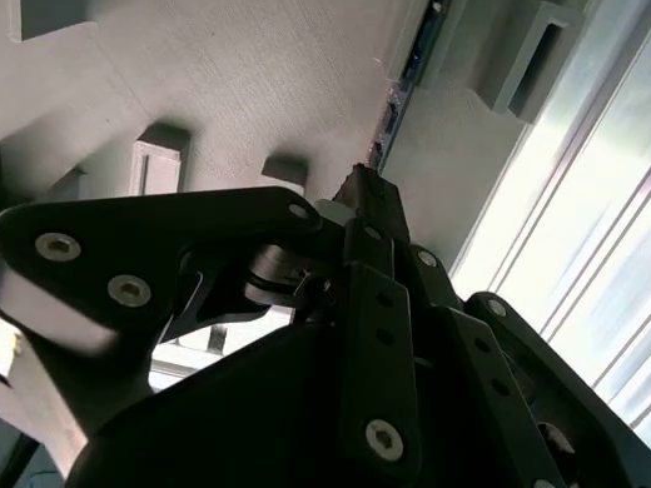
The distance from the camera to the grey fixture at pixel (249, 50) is 0.173 m.
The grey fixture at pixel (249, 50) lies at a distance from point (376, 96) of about 0.048 m.
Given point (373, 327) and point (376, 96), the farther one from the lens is point (376, 96).
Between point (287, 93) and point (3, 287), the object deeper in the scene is point (287, 93).
